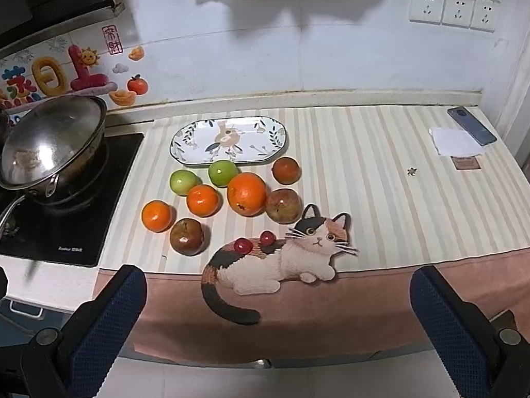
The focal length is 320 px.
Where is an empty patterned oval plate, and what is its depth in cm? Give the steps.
Pixel: (181, 138)
Endpoints: (170, 146), (288, 138)
Span in the image = √((288 - 170)² + (146 - 138)²) = 118 px
Actual span ≈ 28.5 cm
Depth = focal length × actual span / span in the image = 320 × 28.5 / 118 = 77.3 cm
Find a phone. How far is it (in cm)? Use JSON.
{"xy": [472, 125], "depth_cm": 76.2}
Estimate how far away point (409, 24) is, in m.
0.67
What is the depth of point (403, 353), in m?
1.06
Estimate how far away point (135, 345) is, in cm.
58.0
